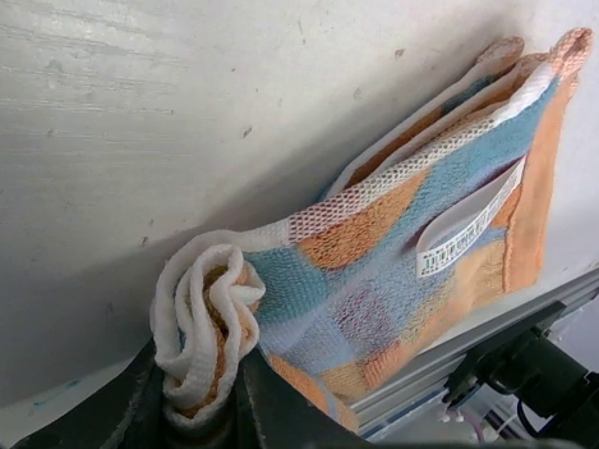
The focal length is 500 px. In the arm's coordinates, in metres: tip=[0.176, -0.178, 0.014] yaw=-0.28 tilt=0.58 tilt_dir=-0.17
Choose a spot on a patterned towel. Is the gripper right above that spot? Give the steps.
Patterned towel: at (425, 229)
Going straight down, the gripper lands at: (194, 315)
Error right in the image ≈ 0.072 m
Error up in the image ≈ 0.017 m
Image right, in the arm's axes = (cos(yaw), sin(yaw)) = (cos(-0.28), sin(-0.28)) = (0.961, -0.276)
Image up, in the arm's axes = (-sin(yaw), cos(yaw)) = (0.276, 0.961)
Move = error right · image right + error up · image up = 0.072 · (0.961, -0.276) + 0.017 · (0.276, 0.961) = (0.074, -0.004) m
Goal = tip + move = (0.176, -0.178) + (0.074, -0.004) = (0.250, -0.182) m
Length of the move = √(0.074² + (-0.004)²) = 0.074 m
Lined up (within 0.02 m)? 0.074 ≥ 0.02, so no
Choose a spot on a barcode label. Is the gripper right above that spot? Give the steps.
Barcode label: at (434, 259)
Going straight down, the gripper lands at: (194, 315)
Error right in the image ≈ 0.080 m
Error up in the image ≈ 0.002 m
Image right, in the arm's axes = (cos(yaw), sin(yaw)) = (cos(-0.28), sin(-0.28)) = (0.961, -0.276)
Image up, in the arm's axes = (-sin(yaw), cos(yaw)) = (0.276, 0.961)
Move = error right · image right + error up · image up = 0.080 · (0.961, -0.276) + 0.002 · (0.276, 0.961) = (0.077, -0.020) m
Goal = tip + move = (0.176, -0.178) + (0.077, -0.020) = (0.253, -0.198) m
Length of the move = √(0.077² + (-0.020)²) = 0.080 m
Lined up (within 0.02 m)? 0.080 ≥ 0.02, so no
